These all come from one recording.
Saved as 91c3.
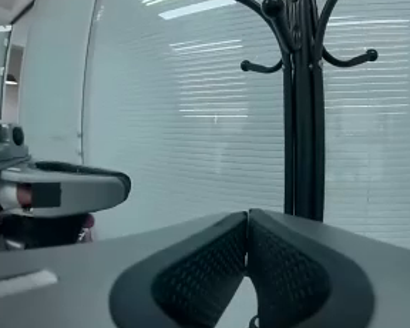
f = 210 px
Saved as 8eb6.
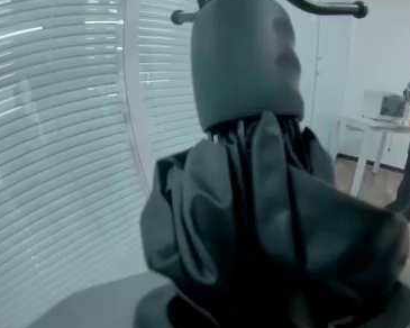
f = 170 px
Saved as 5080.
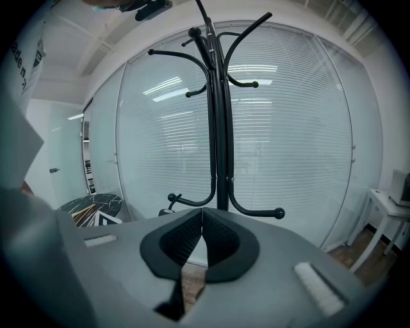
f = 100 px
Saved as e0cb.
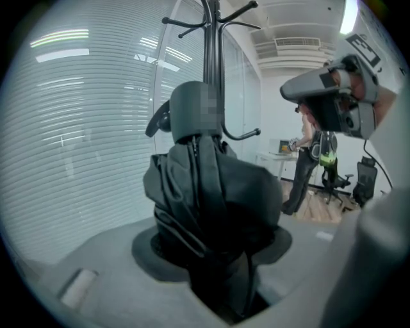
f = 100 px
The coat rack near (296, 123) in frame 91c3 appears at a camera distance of 27.9cm.
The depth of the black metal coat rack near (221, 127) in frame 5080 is 21.7cm.
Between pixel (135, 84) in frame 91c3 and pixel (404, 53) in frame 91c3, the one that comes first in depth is pixel (404, 53) in frame 91c3.
